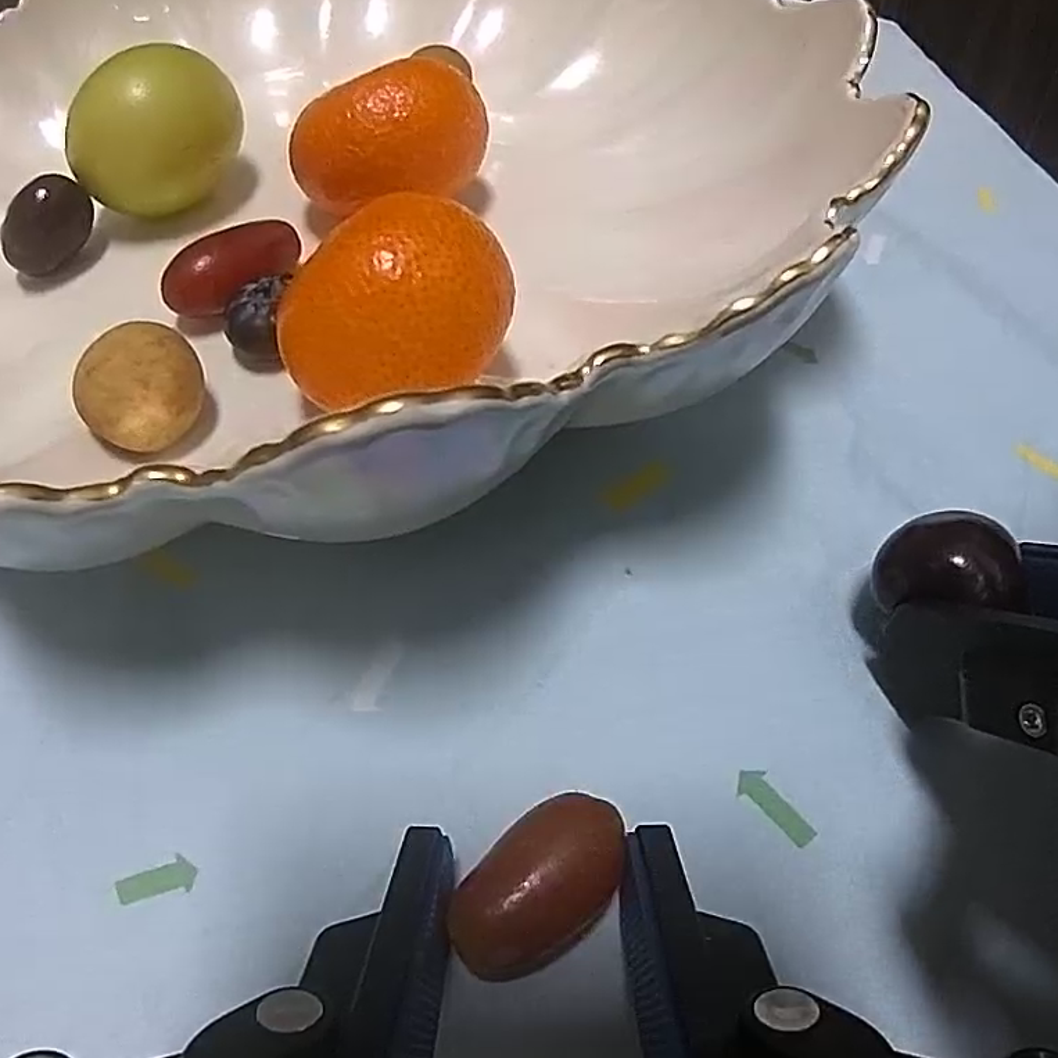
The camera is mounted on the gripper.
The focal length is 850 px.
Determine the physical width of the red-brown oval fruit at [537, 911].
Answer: 19 mm.
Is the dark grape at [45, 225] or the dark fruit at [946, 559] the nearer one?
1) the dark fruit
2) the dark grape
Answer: 1
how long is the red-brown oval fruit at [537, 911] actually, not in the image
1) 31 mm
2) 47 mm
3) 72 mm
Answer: 1
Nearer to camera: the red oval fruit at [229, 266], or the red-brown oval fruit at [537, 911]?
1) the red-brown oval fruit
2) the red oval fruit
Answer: 1
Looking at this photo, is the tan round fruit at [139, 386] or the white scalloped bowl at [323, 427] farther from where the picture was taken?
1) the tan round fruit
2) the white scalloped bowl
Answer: 1
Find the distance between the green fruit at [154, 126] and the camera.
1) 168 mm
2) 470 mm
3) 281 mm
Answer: 1
